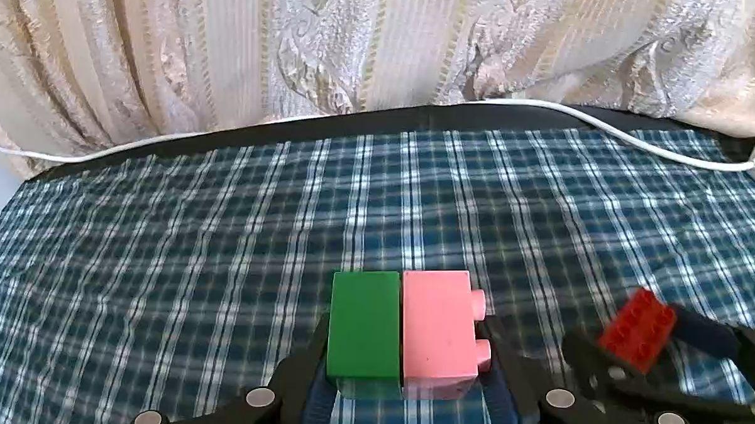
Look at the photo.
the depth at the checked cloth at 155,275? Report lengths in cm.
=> The checked cloth at 155,275 sits about 23.6 cm away.
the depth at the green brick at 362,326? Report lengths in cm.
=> The green brick at 362,326 sits about 9.8 cm away.
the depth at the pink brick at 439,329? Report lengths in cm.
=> The pink brick at 439,329 sits about 9.9 cm away.
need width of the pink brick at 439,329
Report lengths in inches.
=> Looks like 0.8 in.
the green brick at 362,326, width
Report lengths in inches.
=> That'd be about 0.8 in.
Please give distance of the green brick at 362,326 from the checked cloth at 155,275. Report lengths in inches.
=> It's about 8.6 in.
